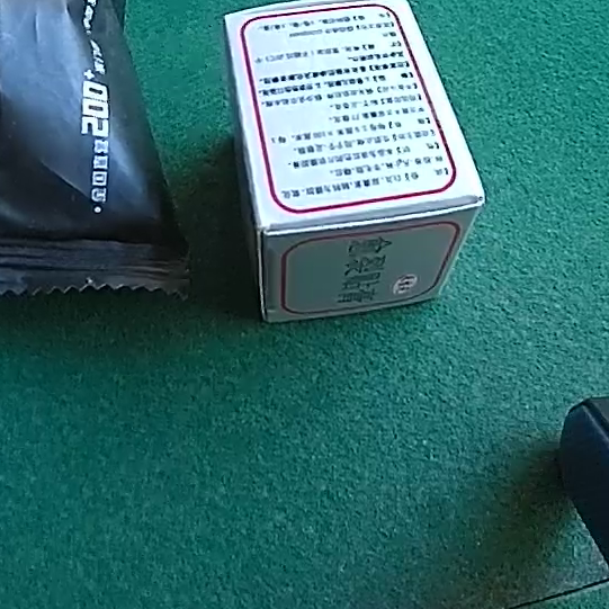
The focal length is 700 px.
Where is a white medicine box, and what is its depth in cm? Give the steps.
Location: (355, 158)
Opposite edges: (241, 169), (462, 136)
Size in pixels = sqrt((462 - 241)^2 + (169 - 136)^2) = 223 px
Actual size ≈ 3.5 cm
Distance = focal length * actual size / size in pixels = 700 * 3.5 / 223 = 11.0 cm
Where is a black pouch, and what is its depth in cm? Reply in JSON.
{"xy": [36, 178], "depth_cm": 11.3}
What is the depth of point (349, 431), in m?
0.115
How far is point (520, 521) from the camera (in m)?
0.105
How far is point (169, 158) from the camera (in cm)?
14.6
